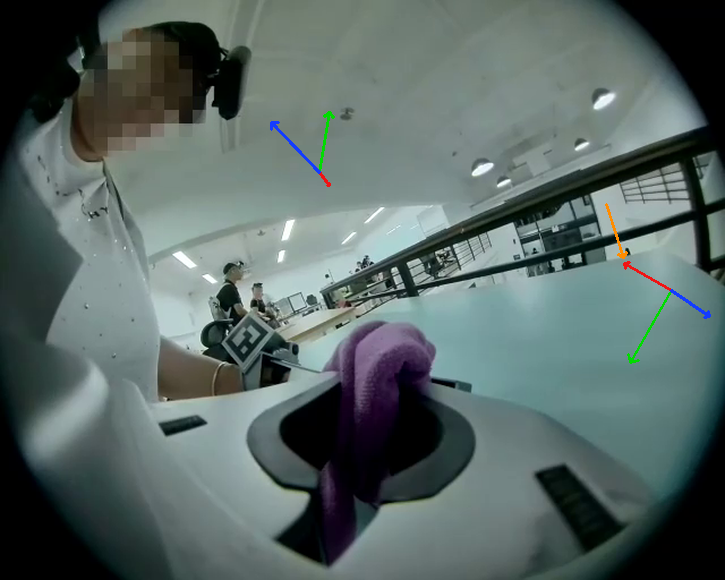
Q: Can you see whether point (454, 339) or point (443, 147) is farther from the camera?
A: Point (443, 147) is the more distant one.
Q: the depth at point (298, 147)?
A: Somewhere near 2.18 m.
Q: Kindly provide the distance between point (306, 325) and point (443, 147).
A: I get 4.53 m.
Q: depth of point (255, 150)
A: Approximately 1.89 m.
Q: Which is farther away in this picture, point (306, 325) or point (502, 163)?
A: Point (502, 163) is deeper.
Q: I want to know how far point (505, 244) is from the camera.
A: Somewhere near 4.94 m.
